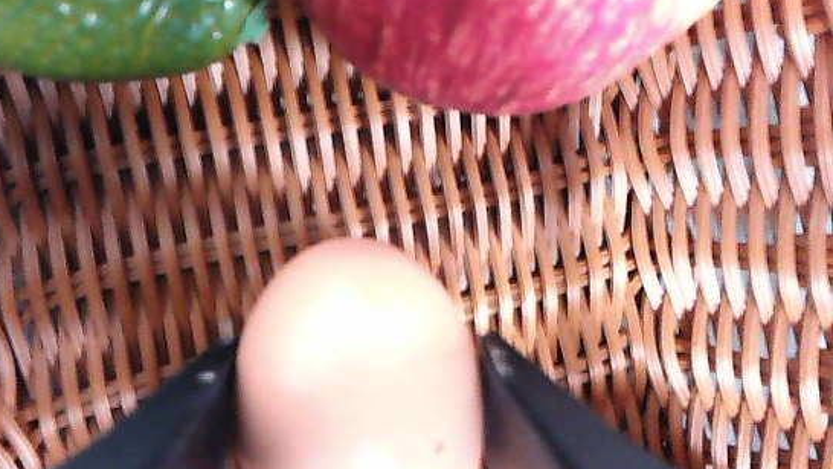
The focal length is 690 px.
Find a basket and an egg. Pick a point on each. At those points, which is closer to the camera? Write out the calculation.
Basket: pixel (61, 236), depth ~ 13.5 cm
Egg: pixel (360, 445), depth ~ 9.9 cm
Depths: 9.9 < 13.5
Closer to the camera: egg
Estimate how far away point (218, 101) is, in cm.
13.8
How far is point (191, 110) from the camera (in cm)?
13.8
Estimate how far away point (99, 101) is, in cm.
13.4
